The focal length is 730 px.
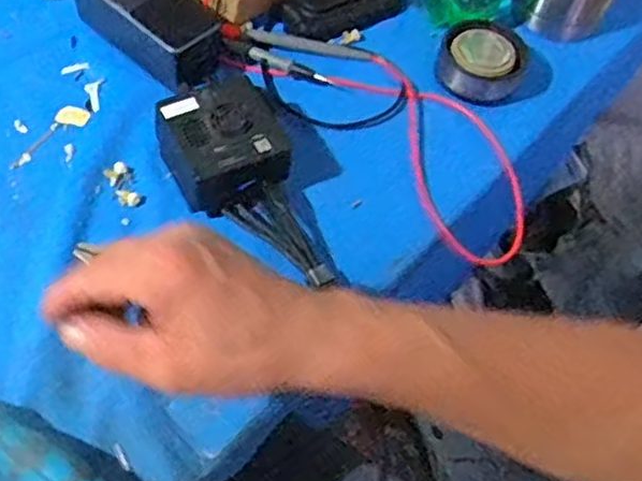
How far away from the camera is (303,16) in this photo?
608 mm

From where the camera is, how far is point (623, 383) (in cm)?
37.6

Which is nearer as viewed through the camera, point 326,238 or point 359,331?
point 359,331

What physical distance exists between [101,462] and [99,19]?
1.173 ft

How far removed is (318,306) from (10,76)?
0.355 m

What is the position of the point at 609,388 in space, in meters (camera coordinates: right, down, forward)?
(0.138, 0.070, 0.375)

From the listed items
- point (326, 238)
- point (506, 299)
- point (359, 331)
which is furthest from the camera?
point (506, 299)

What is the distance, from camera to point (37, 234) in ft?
1.594

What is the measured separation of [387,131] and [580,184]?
47.5 centimetres

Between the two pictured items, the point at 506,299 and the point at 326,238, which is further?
the point at 506,299

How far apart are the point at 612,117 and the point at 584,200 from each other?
0.388 ft

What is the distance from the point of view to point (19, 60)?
559mm

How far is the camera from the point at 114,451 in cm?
41.4

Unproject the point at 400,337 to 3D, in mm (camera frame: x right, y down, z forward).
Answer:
(36, 45, 349)

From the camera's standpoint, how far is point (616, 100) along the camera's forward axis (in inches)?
35.77

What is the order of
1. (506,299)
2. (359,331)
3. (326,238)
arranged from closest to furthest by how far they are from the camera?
(359,331)
(326,238)
(506,299)

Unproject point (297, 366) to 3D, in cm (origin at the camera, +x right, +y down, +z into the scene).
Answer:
(-1.2, 5.6, 33.4)

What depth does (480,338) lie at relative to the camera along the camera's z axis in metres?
0.368

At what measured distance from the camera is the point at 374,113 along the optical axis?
56.9cm

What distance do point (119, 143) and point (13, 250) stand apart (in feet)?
0.362

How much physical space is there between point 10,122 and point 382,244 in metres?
0.291

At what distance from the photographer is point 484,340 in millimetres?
369

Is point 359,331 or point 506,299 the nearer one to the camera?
point 359,331
